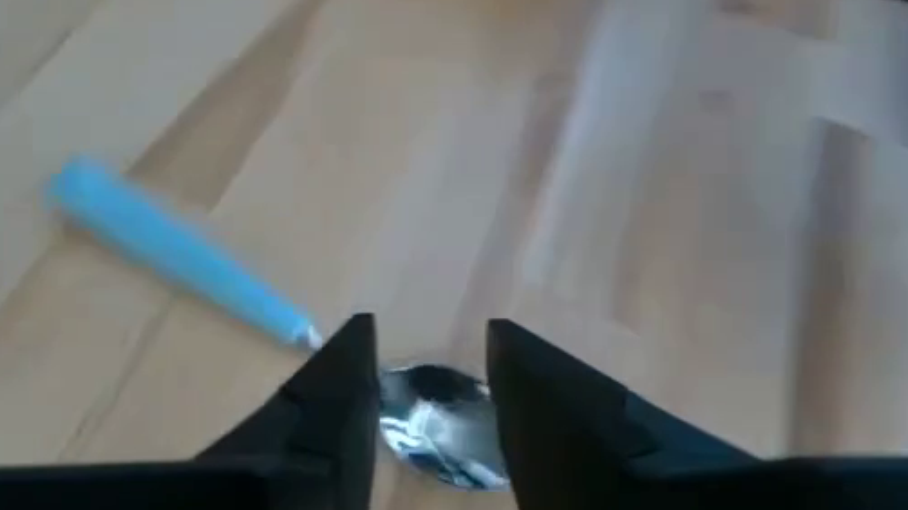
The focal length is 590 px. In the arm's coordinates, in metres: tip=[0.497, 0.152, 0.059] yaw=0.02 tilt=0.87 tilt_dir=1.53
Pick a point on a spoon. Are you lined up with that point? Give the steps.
Spoon: at (438, 416)
Going straight down, the gripper lands at: (414, 410)
Error right in the picture ≈ 0.007 m
Error up in the picture ≈ -0.001 m
Picture right, in the arm's axes = (cos(yaw), sin(yaw)) = (cos(0.02), sin(0.02)) = (1.000, 0.020)
Picture up, in the arm's axes = (-sin(yaw), cos(yaw)) = (-0.020, 1.000)
Move = error right * picture right + error up * picture up = 0.007 * (1.000, 0.020) + (-0.001) * (-0.020, 1.000) = (0.007, -0.001) m
Goal = tip + move = (0.497, 0.152) + (0.007, -0.001) = (0.504, 0.151) m
Length of the move = sqrt(0.007^2 + (-0.001)^2) = 0.007 m
Lined up (within 0.02 m)? 0.007 < 0.02, so yes
